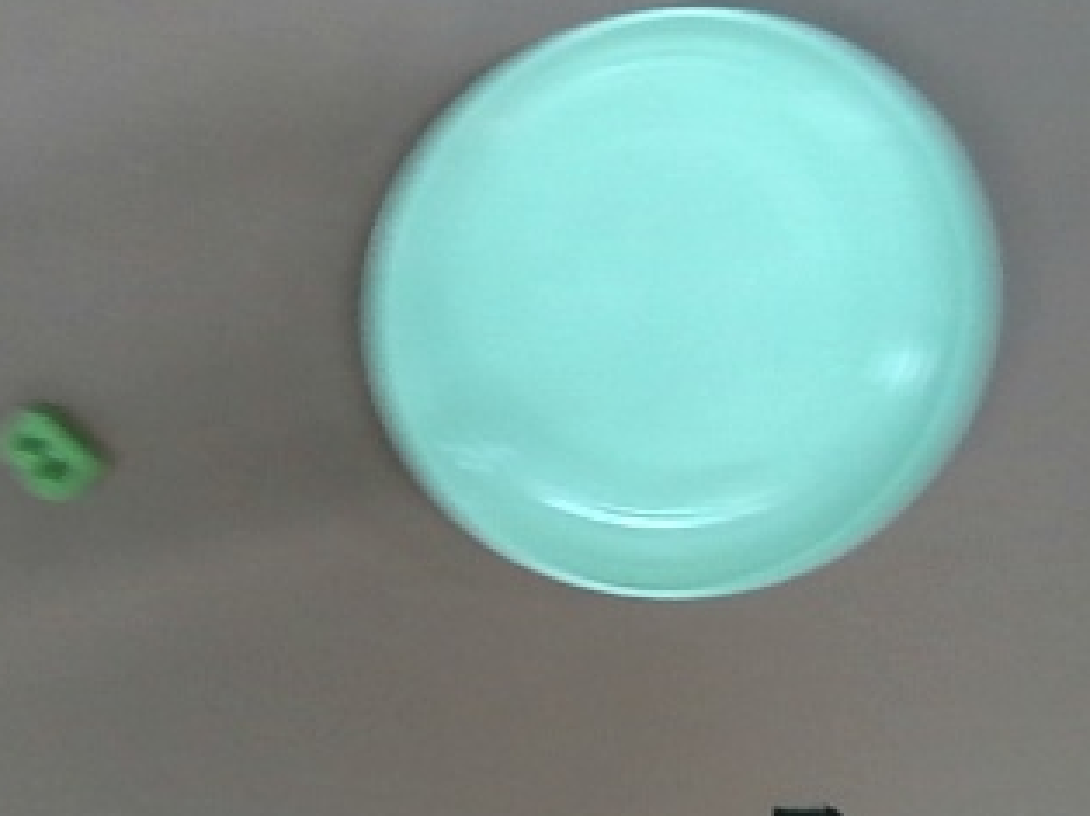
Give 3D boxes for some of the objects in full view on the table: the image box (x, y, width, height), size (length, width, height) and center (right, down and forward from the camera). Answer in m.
- mint green plate: [361, 10, 639, 587]; [0.197, 0.193, 0.025]; [0.044, -0.031, 0.449] m

